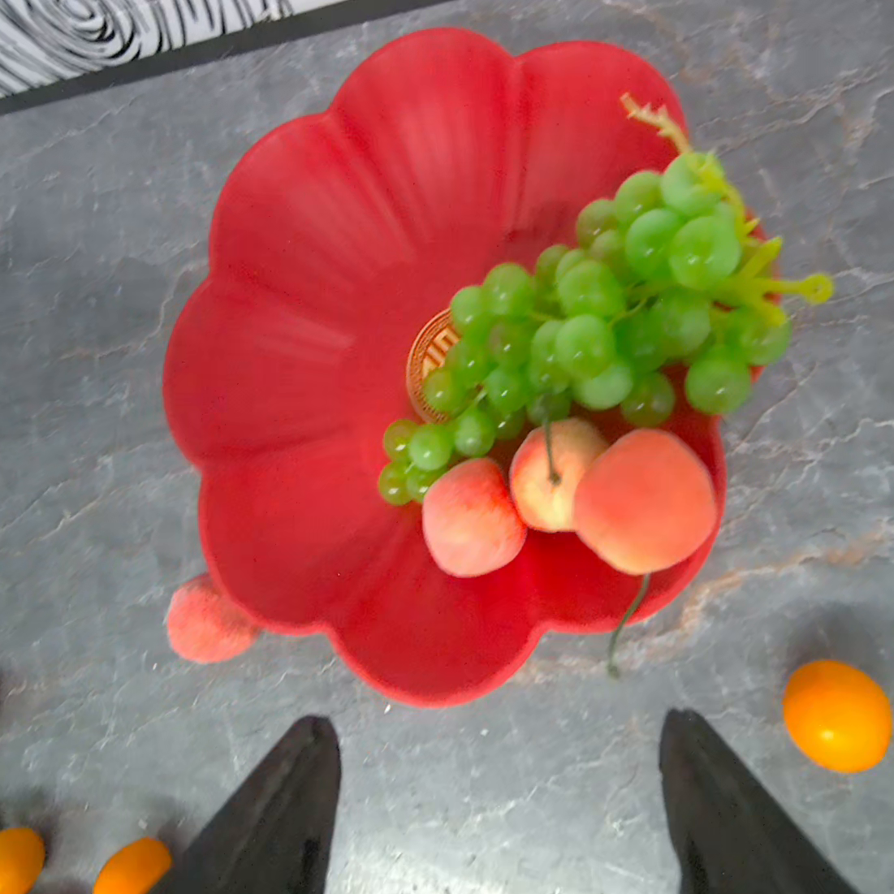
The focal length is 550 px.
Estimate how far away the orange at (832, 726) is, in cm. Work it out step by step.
True size ≈ 3.3 cm
Edge pixels: (817, 764), (857, 669)
Size in the image = √((857 - 817)² + (764 - 669)²) = 103 px
Distance from the camera = focal length × true size / size in the image = 550 × 3.3 / 103 = 17.6 cm
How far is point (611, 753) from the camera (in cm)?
22.3
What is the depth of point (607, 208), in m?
0.199
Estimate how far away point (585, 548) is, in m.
0.212
